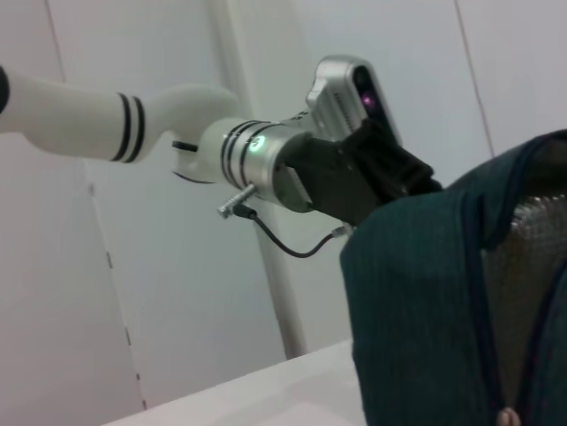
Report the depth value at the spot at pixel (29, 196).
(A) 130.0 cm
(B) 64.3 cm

A

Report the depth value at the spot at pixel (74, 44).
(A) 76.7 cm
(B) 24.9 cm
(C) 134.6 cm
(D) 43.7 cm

C

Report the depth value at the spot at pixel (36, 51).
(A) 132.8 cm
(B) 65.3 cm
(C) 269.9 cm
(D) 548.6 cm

A

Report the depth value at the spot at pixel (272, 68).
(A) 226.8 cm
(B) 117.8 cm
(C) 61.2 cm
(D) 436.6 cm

B

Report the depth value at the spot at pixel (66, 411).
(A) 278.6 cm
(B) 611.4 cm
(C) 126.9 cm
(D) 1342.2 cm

C

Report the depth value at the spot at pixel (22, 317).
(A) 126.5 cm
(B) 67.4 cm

A

